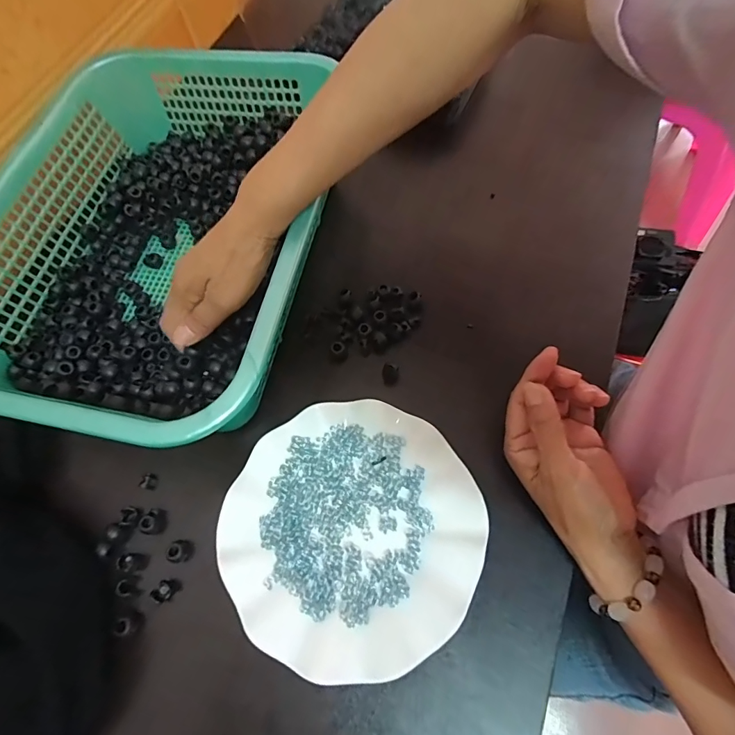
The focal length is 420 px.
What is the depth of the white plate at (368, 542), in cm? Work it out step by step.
Edges: (351, 401), (351, 685)
Physical span ≈ 21.1 cm
Span in the image = 685 − 401 = 284 px
Depth = focal length × physical span / span in the image = 420 × 21.1 / 284 = 31.2 cm
